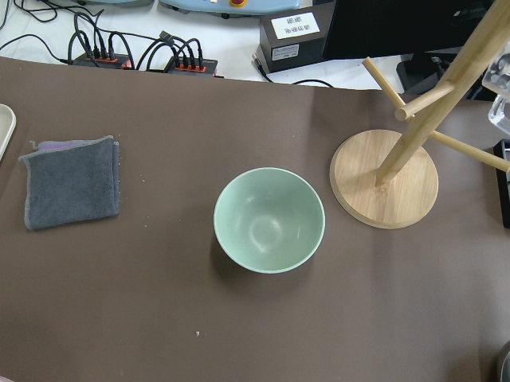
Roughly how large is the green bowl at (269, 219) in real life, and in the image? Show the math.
Physical span ~ 13.3 cm
Edge pixels: (213, 220), (324, 220)
Apparent span = 324 - 213 = 111 px
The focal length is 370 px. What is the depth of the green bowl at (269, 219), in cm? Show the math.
Distance from the camera = focal length * physical span / apparent span = 370 * 13.3 / 111 = 44.3 cm
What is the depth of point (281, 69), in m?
0.720
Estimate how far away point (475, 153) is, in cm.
36.2
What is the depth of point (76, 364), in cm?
43.4
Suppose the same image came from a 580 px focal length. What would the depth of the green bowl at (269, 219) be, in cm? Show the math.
Distance from the camera = focal length * physical span / apparent span = 580 * 13.3 / 111 = 69.5 cm
